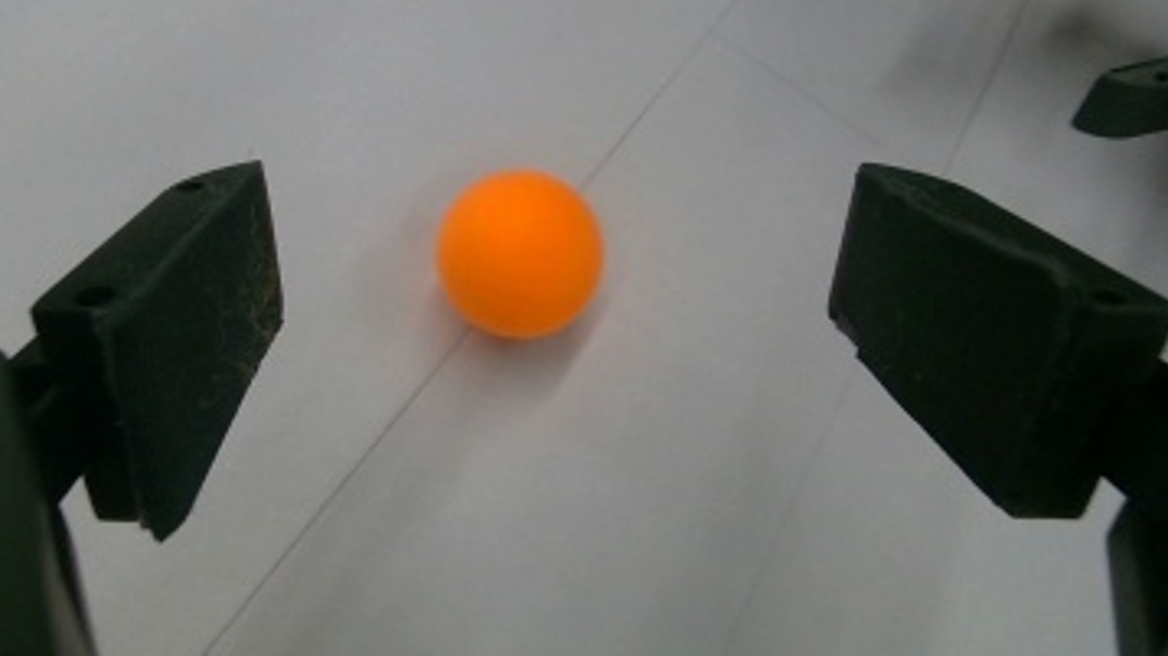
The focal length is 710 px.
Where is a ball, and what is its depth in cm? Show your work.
Position in the image: (520, 252)
Edges: (522, 171), (522, 341)
Size in the image = 341 - 171 = 170 px
Real size: about 3.9 cm
Distance = focal length * real size / size in the image = 710 * 3.9 / 170 = 16.3 cm
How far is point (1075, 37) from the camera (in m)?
0.28
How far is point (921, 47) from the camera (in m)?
0.27
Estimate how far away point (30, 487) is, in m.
0.05
